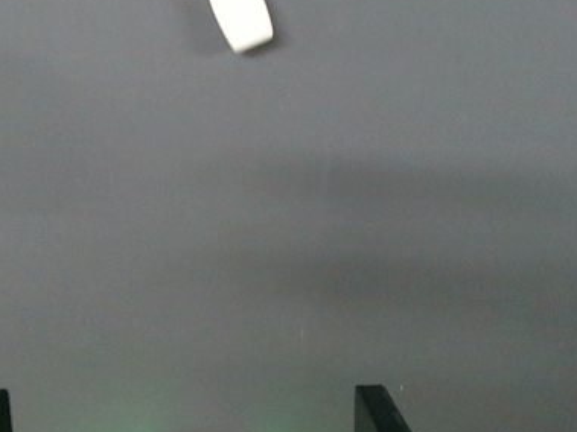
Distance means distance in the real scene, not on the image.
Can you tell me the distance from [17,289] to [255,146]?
0.276 metres

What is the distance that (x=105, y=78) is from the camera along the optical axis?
1.593 feet

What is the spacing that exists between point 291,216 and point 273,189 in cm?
3.1

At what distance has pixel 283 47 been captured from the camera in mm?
484

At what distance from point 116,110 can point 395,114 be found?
23.8 centimetres

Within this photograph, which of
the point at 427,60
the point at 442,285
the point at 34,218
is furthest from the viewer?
the point at 442,285

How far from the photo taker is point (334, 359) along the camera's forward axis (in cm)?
59.8

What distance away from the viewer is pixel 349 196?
0.534 metres

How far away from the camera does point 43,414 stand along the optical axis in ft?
2.018

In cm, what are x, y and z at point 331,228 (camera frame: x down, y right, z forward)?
(1.2, 3.7, 54.5)

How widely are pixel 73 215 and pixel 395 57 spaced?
31.6 cm

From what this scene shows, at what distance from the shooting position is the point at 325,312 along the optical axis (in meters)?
0.578

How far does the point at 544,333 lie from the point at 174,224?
0.368m

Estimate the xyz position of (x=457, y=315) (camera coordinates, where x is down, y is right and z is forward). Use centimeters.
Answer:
(9.5, 15.9, 58.3)

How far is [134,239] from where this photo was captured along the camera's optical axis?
1.778ft

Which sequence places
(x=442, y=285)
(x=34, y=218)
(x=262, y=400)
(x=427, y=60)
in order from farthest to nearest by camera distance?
(x=262, y=400), (x=442, y=285), (x=34, y=218), (x=427, y=60)

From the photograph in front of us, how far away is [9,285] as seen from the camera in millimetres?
555

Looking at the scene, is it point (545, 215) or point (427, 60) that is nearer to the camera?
point (427, 60)

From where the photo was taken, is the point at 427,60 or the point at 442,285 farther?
the point at 442,285

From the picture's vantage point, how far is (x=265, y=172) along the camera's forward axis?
523 mm

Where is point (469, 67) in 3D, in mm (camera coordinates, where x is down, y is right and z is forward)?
(-121, 146, 496)

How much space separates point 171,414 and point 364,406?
0.523m

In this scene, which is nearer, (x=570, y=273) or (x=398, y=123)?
(x=398, y=123)
